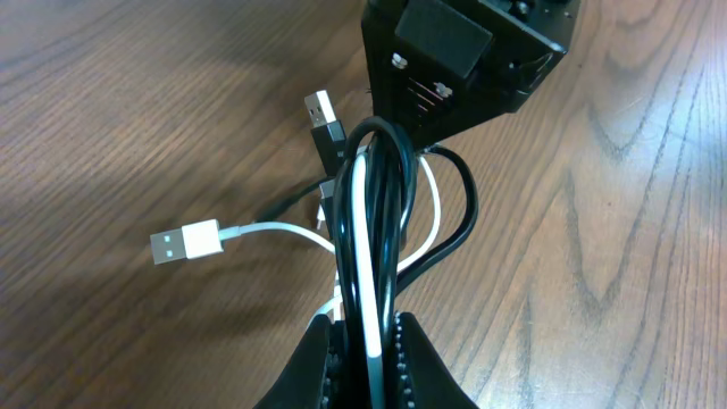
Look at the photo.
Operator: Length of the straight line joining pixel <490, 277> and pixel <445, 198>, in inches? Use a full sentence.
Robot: The Euclidean distance from pixel <490, 277> to pixel <445, 198> measures 2.5 inches.
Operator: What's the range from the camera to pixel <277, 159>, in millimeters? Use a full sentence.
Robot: The range from the camera to pixel <277, 159> is 267 millimeters.
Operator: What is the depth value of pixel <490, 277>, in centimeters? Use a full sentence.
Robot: From where the picture was taken, pixel <490, 277> is about 24.8 centimeters away.
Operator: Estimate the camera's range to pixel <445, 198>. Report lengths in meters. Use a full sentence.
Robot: The estimated depth of pixel <445, 198> from the camera is 0.271 meters.
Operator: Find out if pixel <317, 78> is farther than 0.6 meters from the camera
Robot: no
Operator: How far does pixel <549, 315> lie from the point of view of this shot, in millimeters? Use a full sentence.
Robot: The z-distance from the camera to pixel <549, 315> is 242 millimeters.
